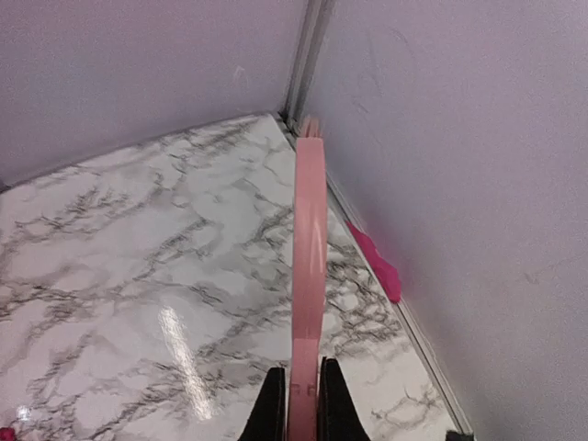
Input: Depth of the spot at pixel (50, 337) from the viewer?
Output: 298 millimeters
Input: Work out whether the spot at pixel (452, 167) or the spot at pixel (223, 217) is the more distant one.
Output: the spot at pixel (223, 217)
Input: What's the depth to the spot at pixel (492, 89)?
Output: 233 millimeters
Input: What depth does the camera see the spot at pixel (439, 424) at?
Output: 311 millimeters
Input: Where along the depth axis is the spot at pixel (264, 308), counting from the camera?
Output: 366 millimeters
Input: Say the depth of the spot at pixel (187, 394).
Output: 301 millimeters
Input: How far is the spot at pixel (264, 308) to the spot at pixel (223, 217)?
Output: 135 millimeters
